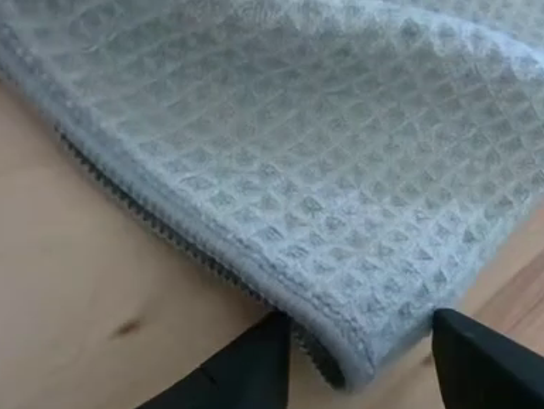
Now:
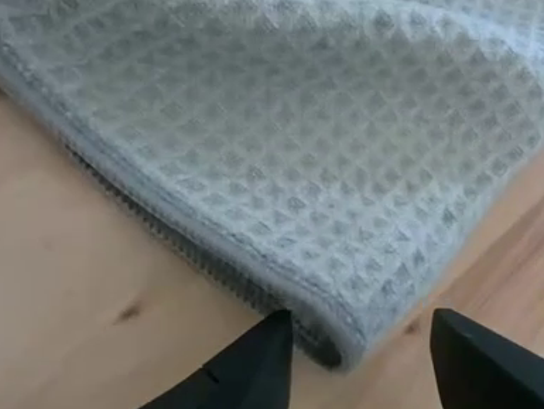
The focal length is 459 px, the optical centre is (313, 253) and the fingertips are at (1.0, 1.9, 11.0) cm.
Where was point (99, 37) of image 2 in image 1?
[109, 26]
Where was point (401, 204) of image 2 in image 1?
[423, 219]
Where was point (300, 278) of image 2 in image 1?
[311, 295]
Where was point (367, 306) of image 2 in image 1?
[382, 332]
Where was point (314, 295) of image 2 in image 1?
[325, 316]
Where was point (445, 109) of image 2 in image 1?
[469, 128]
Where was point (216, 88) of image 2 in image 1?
[230, 88]
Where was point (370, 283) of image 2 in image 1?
[387, 306]
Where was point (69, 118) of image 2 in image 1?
[69, 107]
